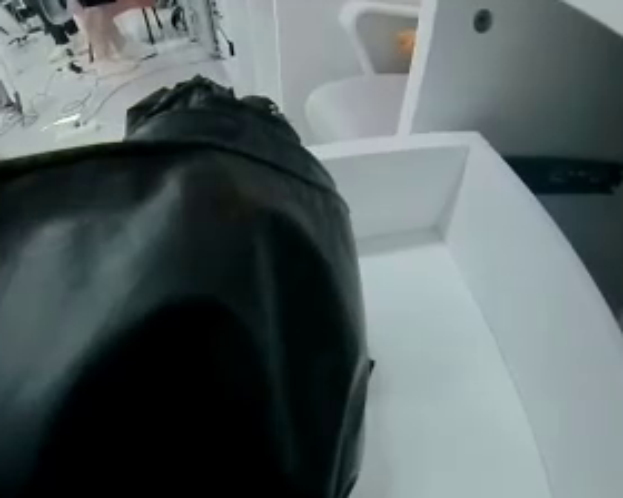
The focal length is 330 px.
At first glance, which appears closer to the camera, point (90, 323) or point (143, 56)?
point (90, 323)

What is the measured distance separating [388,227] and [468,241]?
0.179 feet

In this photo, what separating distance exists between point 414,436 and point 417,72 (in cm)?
21.0

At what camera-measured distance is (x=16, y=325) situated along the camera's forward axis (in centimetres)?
4.7

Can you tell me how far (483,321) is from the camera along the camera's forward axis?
8.64 inches

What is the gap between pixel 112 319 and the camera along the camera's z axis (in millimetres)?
57

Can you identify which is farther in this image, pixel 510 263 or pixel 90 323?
pixel 510 263

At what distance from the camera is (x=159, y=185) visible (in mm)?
68

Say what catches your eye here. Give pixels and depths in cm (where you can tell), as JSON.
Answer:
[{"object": "drawer", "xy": [483, 419], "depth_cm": 17.7}, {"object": "umbrella", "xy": [103, 352]}]

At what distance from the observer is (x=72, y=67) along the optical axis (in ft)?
7.753

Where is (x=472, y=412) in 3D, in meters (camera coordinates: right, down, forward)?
(0.099, 0.087, 0.180)

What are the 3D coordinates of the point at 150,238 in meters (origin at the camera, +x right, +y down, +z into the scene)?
(-0.032, -0.003, 0.064)

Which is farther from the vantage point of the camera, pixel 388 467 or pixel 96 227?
pixel 388 467

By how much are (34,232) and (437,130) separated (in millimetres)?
237

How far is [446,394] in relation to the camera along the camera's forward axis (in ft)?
0.611

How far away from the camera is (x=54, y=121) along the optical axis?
65.95 inches

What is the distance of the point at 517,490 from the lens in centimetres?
15.1

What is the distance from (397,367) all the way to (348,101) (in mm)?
591
